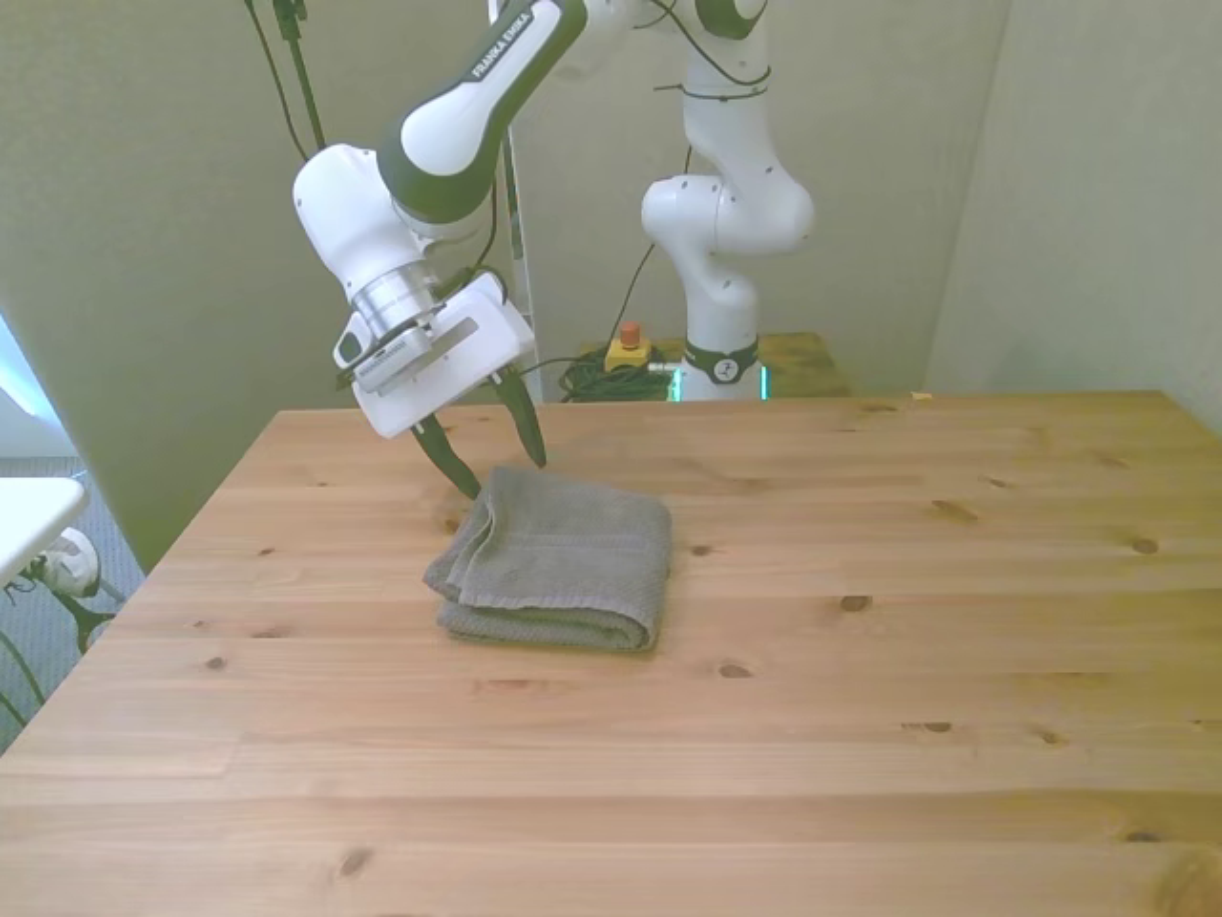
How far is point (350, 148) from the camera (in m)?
0.699
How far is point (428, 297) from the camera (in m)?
0.699
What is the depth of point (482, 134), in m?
0.628
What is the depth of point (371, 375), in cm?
74.5
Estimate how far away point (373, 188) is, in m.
0.696
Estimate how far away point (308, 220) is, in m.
0.686
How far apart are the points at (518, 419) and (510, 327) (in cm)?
8.7
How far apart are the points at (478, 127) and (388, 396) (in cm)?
27.0
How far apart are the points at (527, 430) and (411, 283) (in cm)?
17.2
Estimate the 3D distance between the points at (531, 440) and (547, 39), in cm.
35.6
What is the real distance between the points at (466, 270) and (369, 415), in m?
0.186
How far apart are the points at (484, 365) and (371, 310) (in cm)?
11.4
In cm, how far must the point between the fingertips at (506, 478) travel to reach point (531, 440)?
5.5
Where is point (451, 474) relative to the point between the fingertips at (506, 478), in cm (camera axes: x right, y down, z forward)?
-5.7, -0.4, 0.9
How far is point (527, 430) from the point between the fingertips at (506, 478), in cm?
6.1
